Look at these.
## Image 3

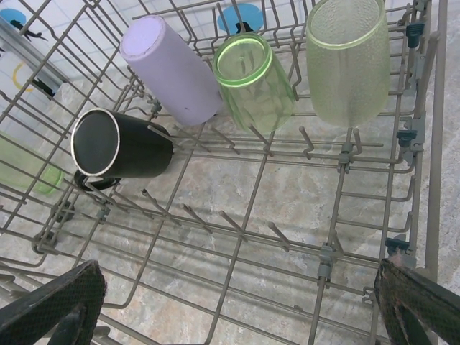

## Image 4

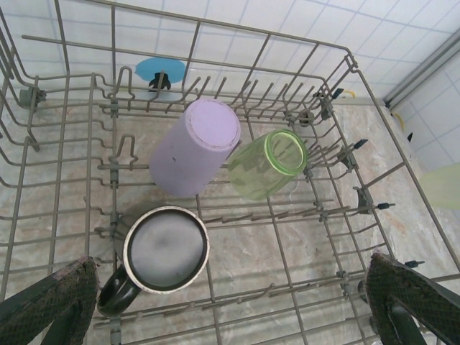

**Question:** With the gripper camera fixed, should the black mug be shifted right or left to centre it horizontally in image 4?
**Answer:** right

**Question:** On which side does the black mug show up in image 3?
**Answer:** left

